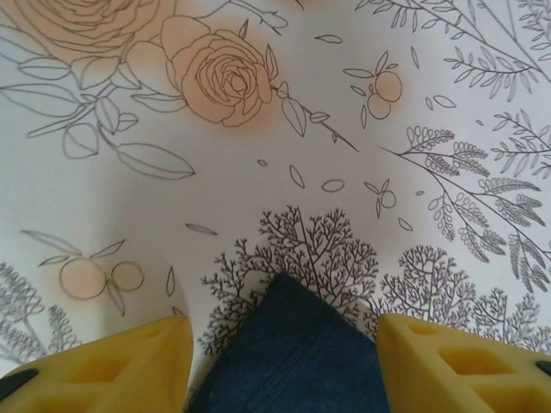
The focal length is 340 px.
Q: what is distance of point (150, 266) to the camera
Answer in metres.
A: 0.092 metres
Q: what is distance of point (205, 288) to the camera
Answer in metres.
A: 0.096 metres
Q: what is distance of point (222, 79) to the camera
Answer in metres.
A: 0.095 metres
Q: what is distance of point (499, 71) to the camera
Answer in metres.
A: 0.119 metres
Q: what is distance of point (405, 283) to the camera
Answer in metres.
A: 0.113 metres
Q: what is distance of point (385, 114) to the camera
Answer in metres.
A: 0.108 metres
